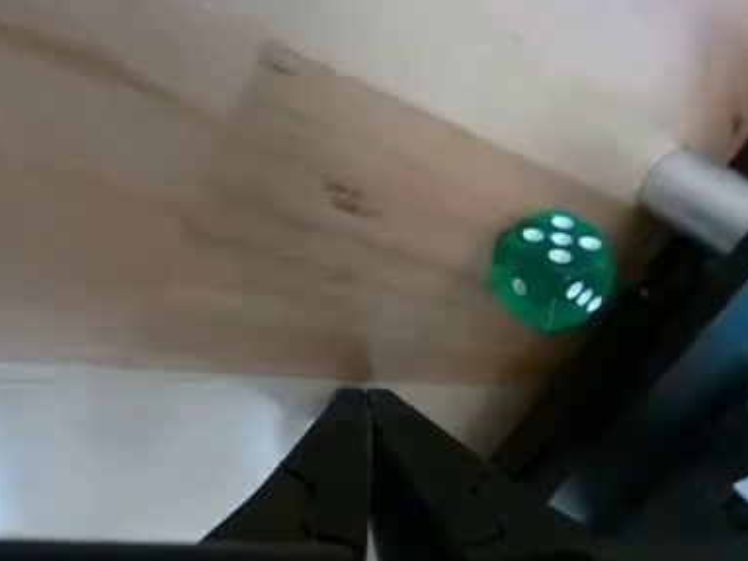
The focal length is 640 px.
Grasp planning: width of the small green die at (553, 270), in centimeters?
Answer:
about 1.9cm
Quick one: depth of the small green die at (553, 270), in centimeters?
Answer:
about 10.1cm
